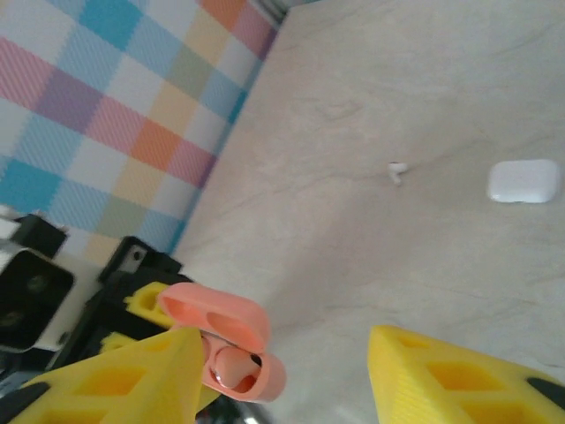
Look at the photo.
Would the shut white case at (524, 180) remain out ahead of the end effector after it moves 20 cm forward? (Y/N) Y
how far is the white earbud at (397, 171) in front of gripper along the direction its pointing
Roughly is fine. ~0.37 m
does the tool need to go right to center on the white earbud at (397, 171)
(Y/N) Y
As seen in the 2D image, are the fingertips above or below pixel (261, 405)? above
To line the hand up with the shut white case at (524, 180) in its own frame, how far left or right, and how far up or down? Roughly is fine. 0.24 m to the right, 0.05 m down
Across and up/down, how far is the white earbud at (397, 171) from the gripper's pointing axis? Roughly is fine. 0.15 m to the right, 0.08 m down
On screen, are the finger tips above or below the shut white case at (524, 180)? below
